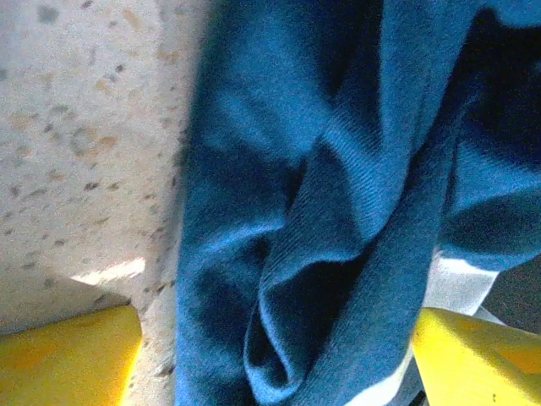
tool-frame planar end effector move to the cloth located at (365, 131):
right by 2.1 cm and up by 5.3 cm
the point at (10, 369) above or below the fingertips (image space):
below
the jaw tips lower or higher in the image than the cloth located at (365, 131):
lower
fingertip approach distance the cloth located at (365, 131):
0.9 cm
